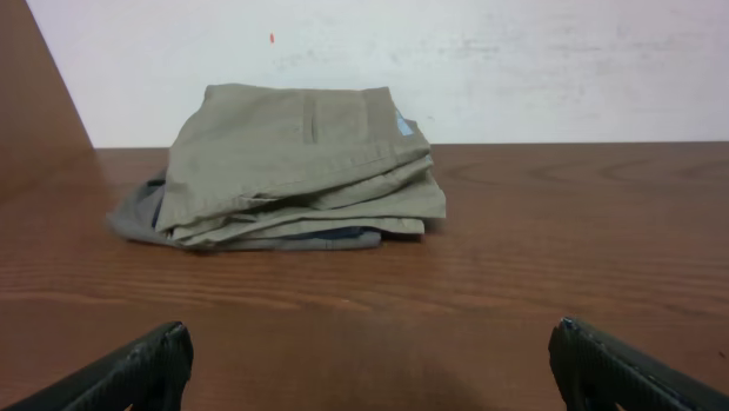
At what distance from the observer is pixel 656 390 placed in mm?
63

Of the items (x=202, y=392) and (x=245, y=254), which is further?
(x=245, y=254)

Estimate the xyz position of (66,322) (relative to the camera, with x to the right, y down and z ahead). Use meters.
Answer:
(-0.259, 0.101, 0.334)

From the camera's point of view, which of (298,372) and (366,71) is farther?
(366,71)

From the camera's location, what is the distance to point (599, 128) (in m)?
0.577

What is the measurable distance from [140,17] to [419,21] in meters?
0.399

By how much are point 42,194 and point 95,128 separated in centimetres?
15.9

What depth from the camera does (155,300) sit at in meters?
0.349

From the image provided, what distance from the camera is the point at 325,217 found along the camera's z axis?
1.244 feet

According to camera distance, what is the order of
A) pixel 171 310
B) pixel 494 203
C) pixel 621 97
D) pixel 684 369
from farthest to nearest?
pixel 621 97 → pixel 494 203 → pixel 171 310 → pixel 684 369

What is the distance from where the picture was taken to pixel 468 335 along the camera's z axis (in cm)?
29.7

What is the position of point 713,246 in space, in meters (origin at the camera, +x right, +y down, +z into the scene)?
(0.345, 0.041, 0.366)

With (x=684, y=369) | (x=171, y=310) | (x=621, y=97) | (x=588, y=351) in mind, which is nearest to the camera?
(x=588, y=351)

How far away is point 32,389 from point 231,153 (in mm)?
238

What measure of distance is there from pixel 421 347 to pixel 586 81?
0.475 meters

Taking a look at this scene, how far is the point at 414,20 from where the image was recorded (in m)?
0.524

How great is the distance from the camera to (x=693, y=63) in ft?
1.705

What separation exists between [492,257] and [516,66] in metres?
0.317

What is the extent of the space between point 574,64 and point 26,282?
27.96 inches

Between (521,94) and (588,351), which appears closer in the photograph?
(588,351)

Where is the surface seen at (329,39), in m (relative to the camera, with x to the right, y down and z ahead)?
(-0.049, -0.237, 0.545)

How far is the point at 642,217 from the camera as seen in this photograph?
1.360 feet

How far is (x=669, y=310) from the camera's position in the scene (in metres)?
0.305
